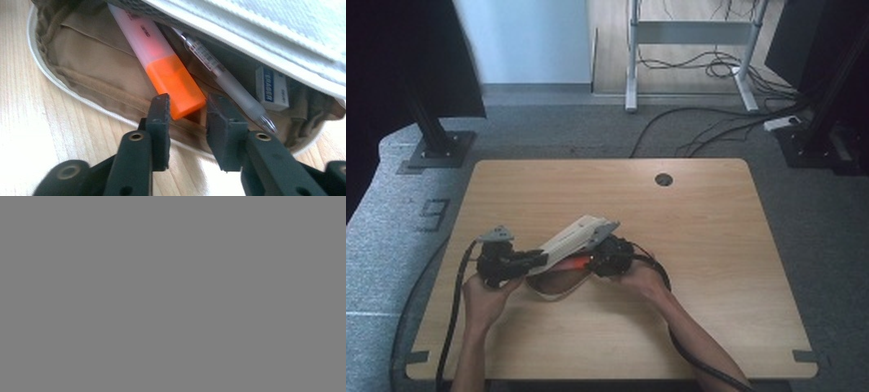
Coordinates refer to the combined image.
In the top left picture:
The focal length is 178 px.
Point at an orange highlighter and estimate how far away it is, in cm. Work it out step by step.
Pixel: (171, 77)
Opposite edges: (142, 65), (171, 47)
Size in the image = √((171 − 142)² + (65 − 47)²) = 34 px
Real size ≈ 2.2 cm
Depth = focal length × real size / size in the image = 178 × 2.2 / 34 = 11.5 cm
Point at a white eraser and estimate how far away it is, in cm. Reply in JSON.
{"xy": [271, 87], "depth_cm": 12.6}
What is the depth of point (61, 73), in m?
0.131
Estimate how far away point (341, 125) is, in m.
0.138
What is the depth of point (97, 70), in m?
0.137
